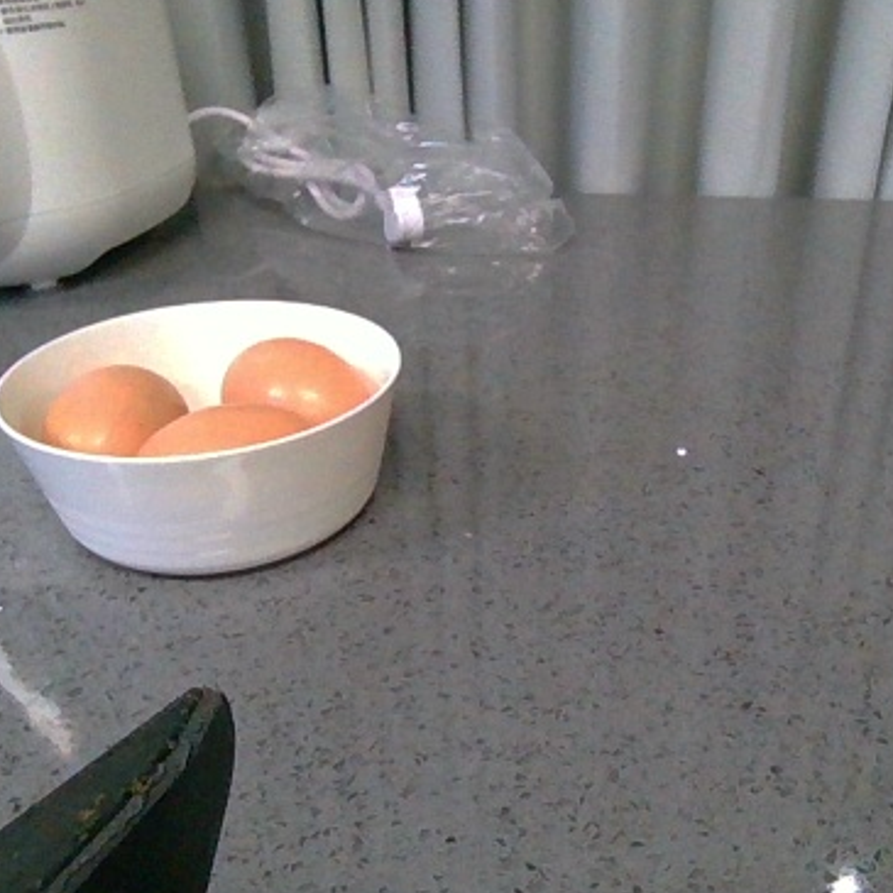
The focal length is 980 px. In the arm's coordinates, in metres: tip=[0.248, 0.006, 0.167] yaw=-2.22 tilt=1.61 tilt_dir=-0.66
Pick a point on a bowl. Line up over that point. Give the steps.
Bowl: at (201, 502)
Where the gripper would land: below the picture
Error right in the picture ≈ -0.096 m
Error up in the picture ≈ 0.150 m
Picture right, in the arm's axes = (cos(yaw), sin(yaw)) = (cos(-2.22), sin(-2.22)) = (-0.605, -0.797)
Picture up, in the arm's axes = (-sin(yaw), cos(yaw)) = (0.797, -0.605)
Move = error right × picture right + error up × picture up = -0.096 × (-0.605, -0.797) + 0.150 × (0.797, -0.605) = (0.178, -0.014) m
Goal = tip + move = (0.248, 0.006) + (0.178, -0.014) = (0.426, -0.008) m
Length of the move = √(0.178² + (-0.014)²) = 0.179 m
Already lined up (within 0.02 m)? 0.179 ≥ 0.02, so no
